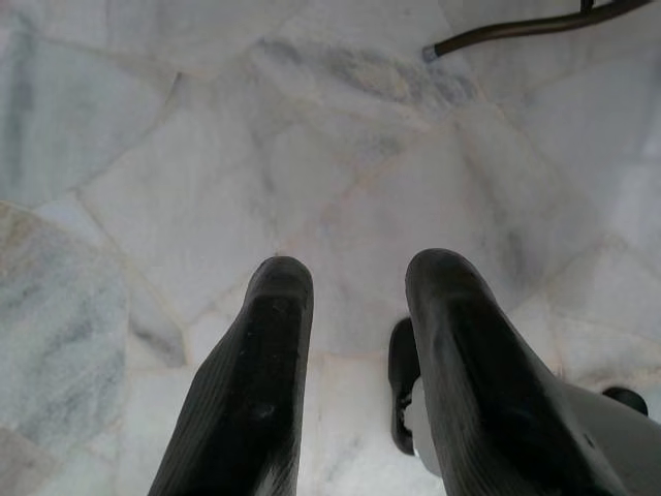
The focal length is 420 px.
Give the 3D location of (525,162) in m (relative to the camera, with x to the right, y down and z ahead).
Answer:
(0.308, -0.135, 0.674)

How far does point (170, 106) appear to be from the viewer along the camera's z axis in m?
0.727

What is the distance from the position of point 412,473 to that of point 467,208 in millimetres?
411

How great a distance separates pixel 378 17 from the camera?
0.727 metres

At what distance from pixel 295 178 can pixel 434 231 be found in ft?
0.786

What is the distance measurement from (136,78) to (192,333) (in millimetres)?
462

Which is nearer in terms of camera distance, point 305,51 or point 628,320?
point 628,320

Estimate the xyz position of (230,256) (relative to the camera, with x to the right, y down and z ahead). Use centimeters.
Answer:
(-16.6, 1.7, 67.8)

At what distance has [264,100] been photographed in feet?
2.348

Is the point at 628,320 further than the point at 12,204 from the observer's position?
No

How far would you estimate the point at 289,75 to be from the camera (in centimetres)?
72.0

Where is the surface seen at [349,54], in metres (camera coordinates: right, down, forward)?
(0.027, -0.330, 0.719)

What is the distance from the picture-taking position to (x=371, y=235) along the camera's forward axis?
0.669 meters

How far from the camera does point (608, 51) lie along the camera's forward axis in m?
0.708

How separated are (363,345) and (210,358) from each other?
0.594m

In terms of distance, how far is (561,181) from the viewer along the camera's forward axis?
66.8cm

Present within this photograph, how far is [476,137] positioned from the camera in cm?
68.3

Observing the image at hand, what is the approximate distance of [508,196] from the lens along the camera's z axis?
2.192ft

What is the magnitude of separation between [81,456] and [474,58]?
90.1 centimetres

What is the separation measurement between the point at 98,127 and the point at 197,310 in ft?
1.221
